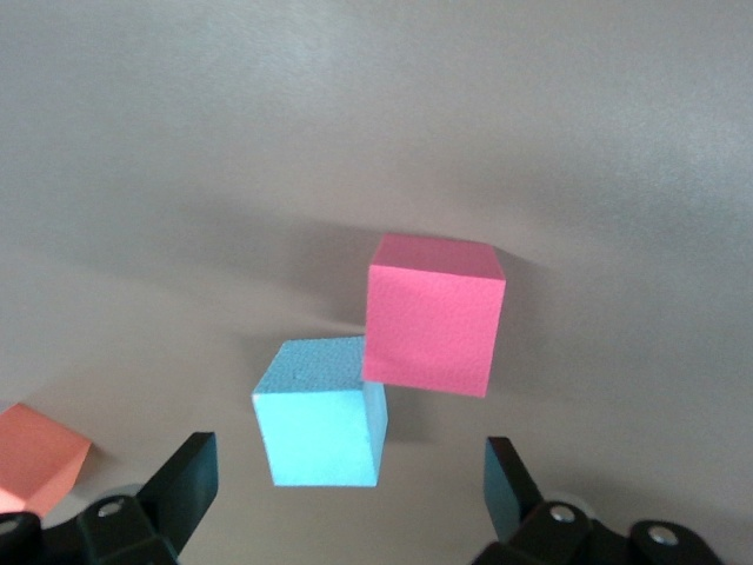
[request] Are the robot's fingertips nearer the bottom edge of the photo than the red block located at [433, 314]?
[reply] yes
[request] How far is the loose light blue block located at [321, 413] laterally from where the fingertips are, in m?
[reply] 0.020 meters left
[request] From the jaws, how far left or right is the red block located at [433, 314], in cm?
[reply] 3.4 centimeters right
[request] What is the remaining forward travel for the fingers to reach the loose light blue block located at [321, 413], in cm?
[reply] 6.9 centimeters
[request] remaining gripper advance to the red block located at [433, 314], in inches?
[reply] 1.8 inches
